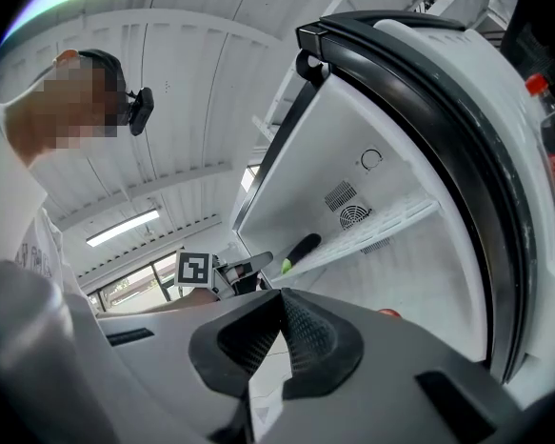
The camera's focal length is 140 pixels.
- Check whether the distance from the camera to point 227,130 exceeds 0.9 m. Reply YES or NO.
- YES.
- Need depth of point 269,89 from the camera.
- Close to 1.50 m.
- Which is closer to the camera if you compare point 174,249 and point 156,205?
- It looks like point 156,205 is nearer.
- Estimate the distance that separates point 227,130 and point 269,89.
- roughly 0.81 m
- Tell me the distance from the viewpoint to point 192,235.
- Around 3.49 m.
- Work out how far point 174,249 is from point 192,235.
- My estimate is 0.60 m.
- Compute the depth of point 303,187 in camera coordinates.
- That's 0.32 m.
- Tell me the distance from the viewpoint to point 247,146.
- Point 247,146 sits about 2.08 m away.
